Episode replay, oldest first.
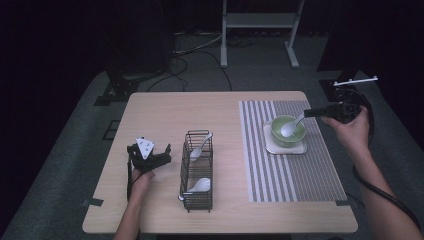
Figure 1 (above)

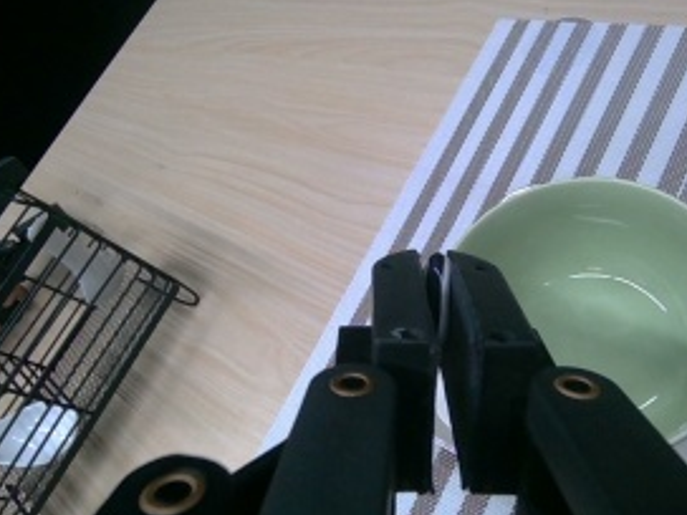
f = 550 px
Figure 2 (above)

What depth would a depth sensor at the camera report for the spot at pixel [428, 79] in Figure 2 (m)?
0.410 m
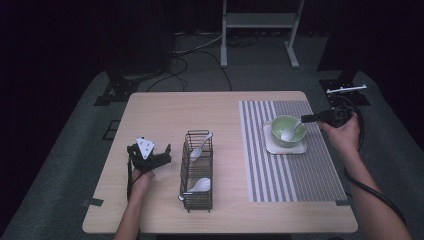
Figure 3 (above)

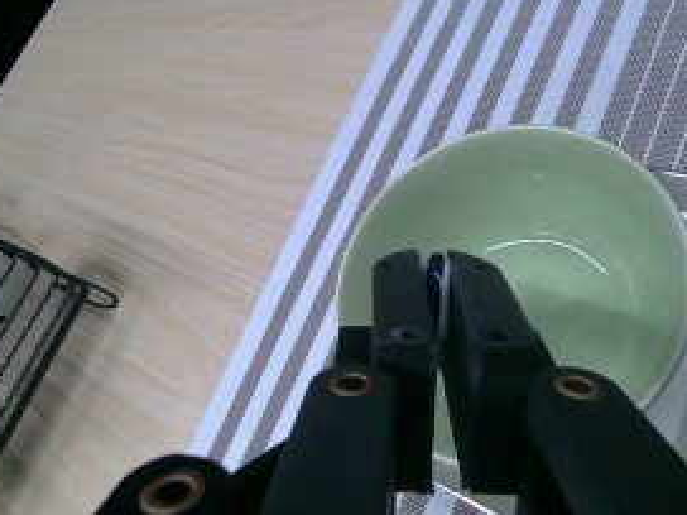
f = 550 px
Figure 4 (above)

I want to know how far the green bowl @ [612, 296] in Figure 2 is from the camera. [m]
0.259 m
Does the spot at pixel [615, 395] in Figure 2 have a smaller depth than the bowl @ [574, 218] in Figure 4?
yes
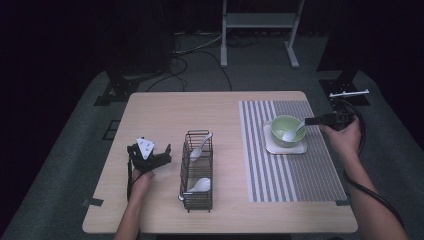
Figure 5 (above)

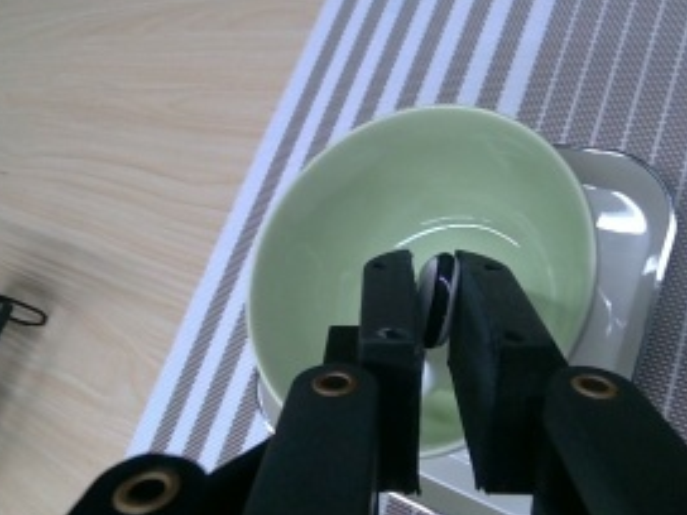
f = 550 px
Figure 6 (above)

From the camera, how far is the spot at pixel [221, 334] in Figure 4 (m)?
0.332 m
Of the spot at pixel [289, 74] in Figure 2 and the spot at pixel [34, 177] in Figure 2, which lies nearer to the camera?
the spot at pixel [289, 74] in Figure 2
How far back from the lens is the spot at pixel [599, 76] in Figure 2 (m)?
0.336 m
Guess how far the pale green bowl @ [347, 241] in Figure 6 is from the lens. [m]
0.228 m
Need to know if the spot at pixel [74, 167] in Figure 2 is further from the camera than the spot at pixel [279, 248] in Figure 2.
yes
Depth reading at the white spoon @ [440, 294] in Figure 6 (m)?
0.110 m
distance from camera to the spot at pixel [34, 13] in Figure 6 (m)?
0.573 m
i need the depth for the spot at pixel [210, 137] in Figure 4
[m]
0.408 m
